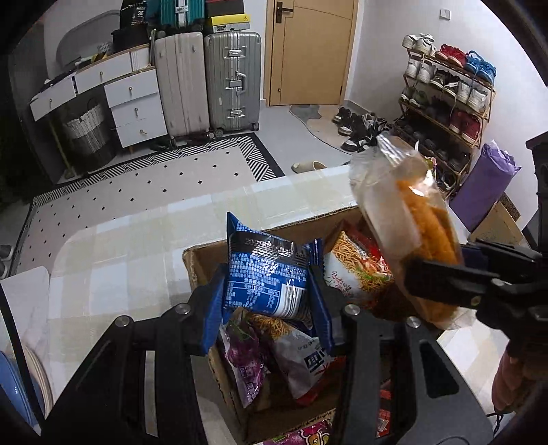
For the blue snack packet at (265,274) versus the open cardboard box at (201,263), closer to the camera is the blue snack packet.
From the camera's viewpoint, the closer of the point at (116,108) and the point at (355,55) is the point at (116,108).
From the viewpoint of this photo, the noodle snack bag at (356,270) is 203 millimetres away.
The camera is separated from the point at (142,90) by 1007 millimetres.
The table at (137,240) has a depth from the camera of 338 millimetres.
